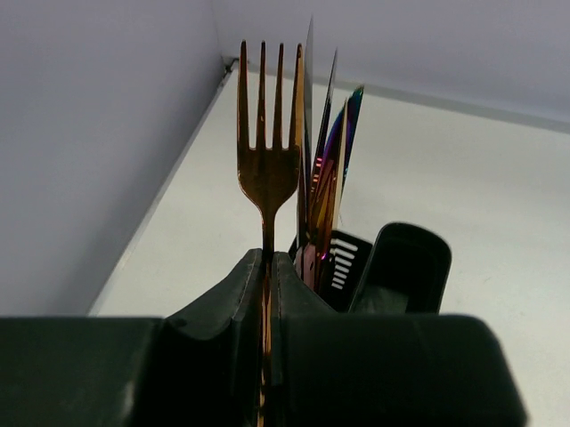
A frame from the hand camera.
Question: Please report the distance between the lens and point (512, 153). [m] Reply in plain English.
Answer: The distance between the lens and point (512, 153) is 0.40 m.

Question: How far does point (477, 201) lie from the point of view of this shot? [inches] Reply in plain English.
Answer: From the viewpoint of this photo, point (477, 201) is 14 in away.

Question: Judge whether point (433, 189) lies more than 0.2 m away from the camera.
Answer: yep

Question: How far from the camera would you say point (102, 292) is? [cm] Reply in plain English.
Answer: In camera coordinates, point (102, 292) has a depth of 33 cm.

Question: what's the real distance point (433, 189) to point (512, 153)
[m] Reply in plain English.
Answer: Measured in 3D, the distance from point (433, 189) to point (512, 153) is 0.11 m.

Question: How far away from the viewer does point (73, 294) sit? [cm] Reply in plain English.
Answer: The distance between the lens and point (73, 294) is 33 cm.

